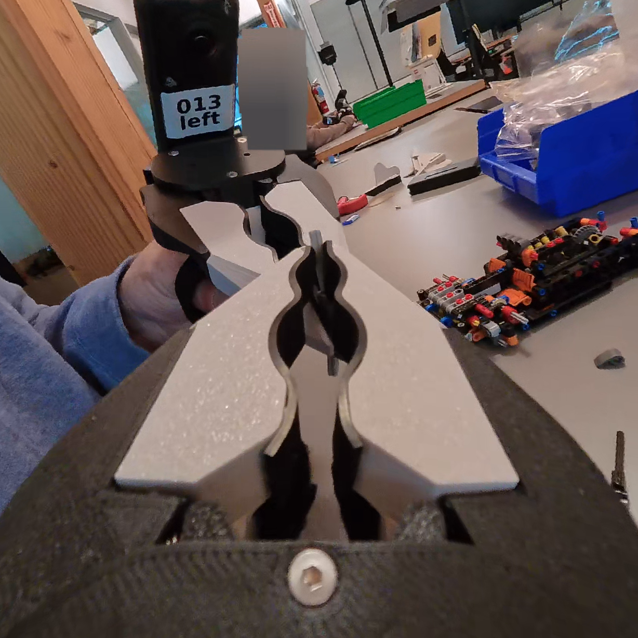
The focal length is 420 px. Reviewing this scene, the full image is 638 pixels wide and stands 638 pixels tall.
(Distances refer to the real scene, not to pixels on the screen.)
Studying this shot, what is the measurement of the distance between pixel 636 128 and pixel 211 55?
1.360 feet

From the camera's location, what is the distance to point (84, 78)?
601 mm

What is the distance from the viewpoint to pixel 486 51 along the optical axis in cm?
360.9

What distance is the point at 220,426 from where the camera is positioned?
74mm

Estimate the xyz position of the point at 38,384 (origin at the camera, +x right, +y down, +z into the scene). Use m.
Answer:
(-0.191, 0.042, 0.289)

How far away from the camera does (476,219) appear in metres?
0.547

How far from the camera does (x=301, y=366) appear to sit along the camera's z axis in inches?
16.68

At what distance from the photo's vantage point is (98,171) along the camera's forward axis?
1.988 feet

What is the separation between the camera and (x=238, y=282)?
0.543 feet

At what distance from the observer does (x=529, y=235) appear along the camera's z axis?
1.471ft

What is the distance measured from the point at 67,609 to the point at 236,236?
0.485 ft

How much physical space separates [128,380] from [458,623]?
0.066 metres

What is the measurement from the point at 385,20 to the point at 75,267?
5.467ft

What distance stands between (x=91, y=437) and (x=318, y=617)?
4.6 cm

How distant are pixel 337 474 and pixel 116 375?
7.05 inches

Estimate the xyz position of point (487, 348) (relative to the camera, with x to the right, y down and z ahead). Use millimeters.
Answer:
(131, 20, 328)

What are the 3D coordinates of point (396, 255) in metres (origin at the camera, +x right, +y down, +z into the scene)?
(0.104, -0.089, 0.558)

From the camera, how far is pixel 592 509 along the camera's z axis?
63 millimetres
